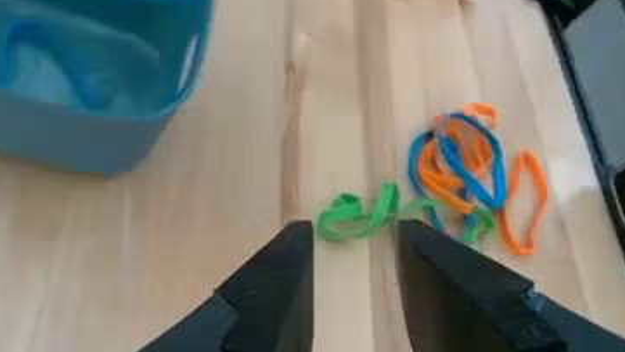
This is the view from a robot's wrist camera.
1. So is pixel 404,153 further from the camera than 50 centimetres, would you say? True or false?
false
